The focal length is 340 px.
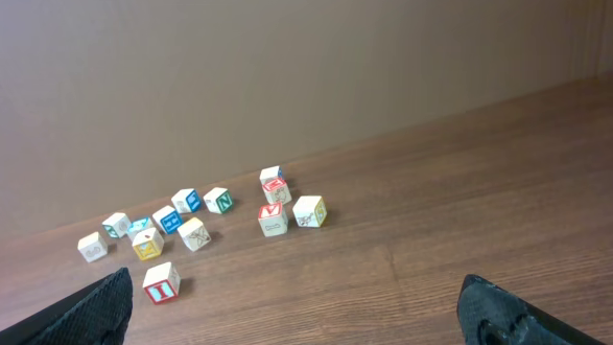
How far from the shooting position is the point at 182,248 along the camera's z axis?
1.579 feet

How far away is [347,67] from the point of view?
0.57 meters

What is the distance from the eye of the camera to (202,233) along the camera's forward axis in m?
0.47

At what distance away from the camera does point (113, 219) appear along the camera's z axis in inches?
22.17

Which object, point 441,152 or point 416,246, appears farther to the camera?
point 441,152

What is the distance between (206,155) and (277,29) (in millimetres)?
260

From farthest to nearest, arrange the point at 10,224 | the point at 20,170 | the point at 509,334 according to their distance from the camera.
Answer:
the point at 10,224 > the point at 20,170 > the point at 509,334

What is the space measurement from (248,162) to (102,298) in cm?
56.9

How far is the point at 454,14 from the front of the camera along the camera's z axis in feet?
1.78

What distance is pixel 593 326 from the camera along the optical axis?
0.807 ft

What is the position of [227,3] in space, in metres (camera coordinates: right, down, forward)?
(-0.123, -0.261, 0.513)

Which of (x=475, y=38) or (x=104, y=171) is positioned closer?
(x=475, y=38)

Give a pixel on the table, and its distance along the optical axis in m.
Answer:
(325,277), 0.358 m

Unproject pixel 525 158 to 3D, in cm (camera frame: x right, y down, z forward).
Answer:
(28.4, -1.8, 44.5)

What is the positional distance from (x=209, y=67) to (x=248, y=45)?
75mm

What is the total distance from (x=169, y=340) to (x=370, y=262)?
0.22 m

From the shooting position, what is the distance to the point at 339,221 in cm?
43.6

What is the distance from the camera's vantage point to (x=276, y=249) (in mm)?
421
